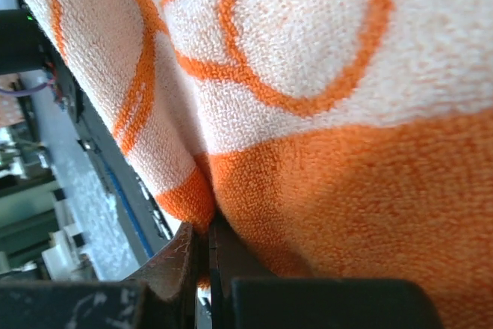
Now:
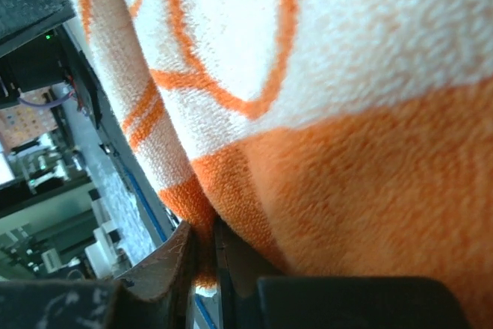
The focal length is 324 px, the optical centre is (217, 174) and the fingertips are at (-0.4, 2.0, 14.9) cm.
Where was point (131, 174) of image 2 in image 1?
[113, 173]
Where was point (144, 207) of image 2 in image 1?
[125, 209]
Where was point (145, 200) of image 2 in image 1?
[127, 201]
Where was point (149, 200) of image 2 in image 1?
[132, 202]
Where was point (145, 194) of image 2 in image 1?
[128, 195]
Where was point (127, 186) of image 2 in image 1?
[106, 186]
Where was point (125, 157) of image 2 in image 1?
[108, 155]
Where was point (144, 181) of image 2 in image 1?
[130, 181]
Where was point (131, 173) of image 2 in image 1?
[113, 172]
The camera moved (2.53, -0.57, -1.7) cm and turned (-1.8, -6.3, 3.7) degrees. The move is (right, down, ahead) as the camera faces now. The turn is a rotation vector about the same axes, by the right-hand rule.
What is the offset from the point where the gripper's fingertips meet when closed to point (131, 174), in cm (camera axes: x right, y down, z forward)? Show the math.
In image 1: (113, 173)
Lens distortion: small
Without the rotation = (113, 173) rotated by (1.8, 6.3, -3.7) degrees = (151, 168)
Parallax in x = 151 − 131 = 20 px
Pixels from centre = 151 − 217 = -66 px
Depth = (focal length × move right − pixels from centre × move ahead) / parallax = (324 × 2.53 − (-66) × (-1.7)) / 20 = (819.72 − 112.2) / 20 = 707.52 / 20 = 35.4 cm
Right of the camera = (x − centre x) × depth / focal length = (131 − 217) × 35.4 / 324 = -9.4 cm
Down from the camera = (y − centre y) × depth / focal length = (174 − 174) × 35.4 / 324 = 0.0 cm
Offset = (right, down, depth) − fingertips = (-9.4, 0.0, 35.4) − (-0.4, 2.0, 14.9) = (-9.0, -2.0, 20.5) cm
Between the fingers? no
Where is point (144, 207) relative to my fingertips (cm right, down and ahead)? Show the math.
In image 1: (125, 209)
Lens distortion: small
Without the rotation = (125, 209) rotated by (1.8, 6.3, -3.7) degrees = (165, 203)
Parallax in x = 165 − 144 = 21 px
Pixels from centre = 165 − 217 = -52 px
Depth = (focal length × move right − pixels from centre × move ahead) / parallax = (324 × 2.53 − (-52) × (-1.7)) / 21 = (819.72 − 88.4) / 21 = 731.32 / 21 = 34.8 cm
Right of the camera = (x − centre x) × depth / focal length = (144 − 217) × 34.8 / 324 = -7.8 cm
Down from the camera = (y − centre y) × depth / focal length = (207 − 174) × 34.8 / 324 = 3.5 cm
Offset = (right, down, depth) − fingertips = (-7.8, 3.5, 34.8) − (-0.4, 2.0, 14.9) = (-7.4, 1.5, 19.9) cm
Between the fingers? no
